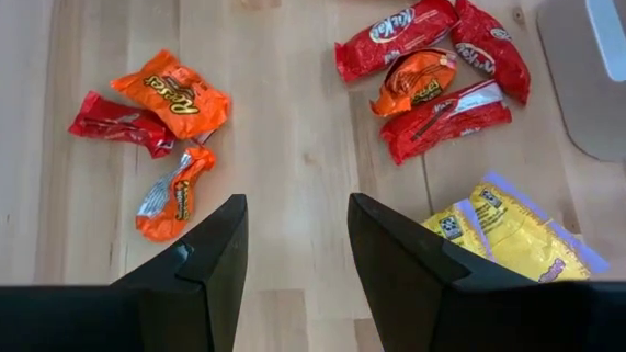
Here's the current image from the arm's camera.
Q: Should I tell a person facing the camera to turn to their left from the yellow packet at column 536, row 249 to find the red packet at column 111, row 121? Return JSON.
A: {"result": "no"}
Q: If a banner gradually covered the image from the top down, which of the red packet at column 111, row 121 or the orange candy packet at column 167, row 207 would be hidden first? Return JSON.
A: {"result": "the red packet"}
Q: If the camera image is displayed rotated a half-turn, which side, left or right, would the red packet at column 111, row 121 be on relative to the yellow packet at column 536, row 249? Return JSON.
A: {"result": "right"}
Q: Assuming grippers parked at each side edge of the image and the closer one picks things up, will the left gripper pick up the orange candy packet at column 167, row 207? Return JSON.
A: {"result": "yes"}
